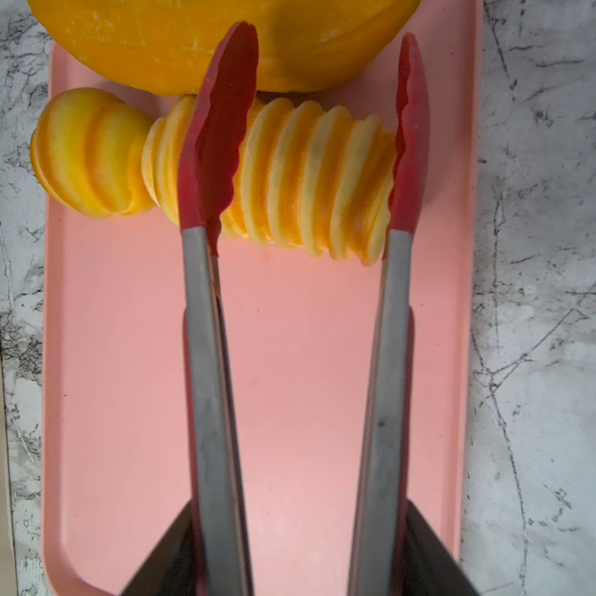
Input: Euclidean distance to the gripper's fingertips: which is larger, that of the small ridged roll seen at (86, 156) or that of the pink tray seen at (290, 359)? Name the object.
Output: small ridged roll
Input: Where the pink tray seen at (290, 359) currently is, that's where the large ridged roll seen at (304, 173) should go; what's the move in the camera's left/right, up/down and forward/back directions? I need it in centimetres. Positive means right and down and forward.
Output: [-0.7, +8.0, +4.8]
